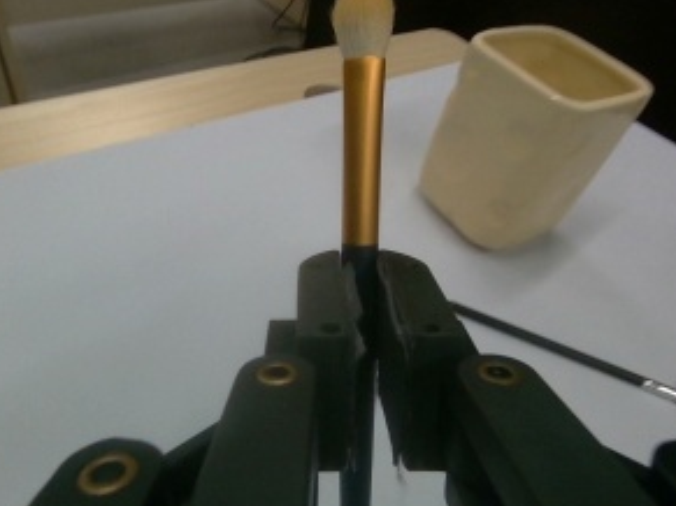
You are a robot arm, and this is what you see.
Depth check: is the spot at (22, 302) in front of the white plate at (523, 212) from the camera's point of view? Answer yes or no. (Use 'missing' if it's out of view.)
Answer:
missing
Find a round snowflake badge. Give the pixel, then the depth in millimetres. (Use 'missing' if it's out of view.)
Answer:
missing
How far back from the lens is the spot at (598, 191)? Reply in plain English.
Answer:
About 408 mm.
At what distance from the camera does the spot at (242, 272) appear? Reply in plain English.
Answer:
It's about 277 mm away.
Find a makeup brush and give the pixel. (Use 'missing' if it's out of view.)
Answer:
(361, 133)
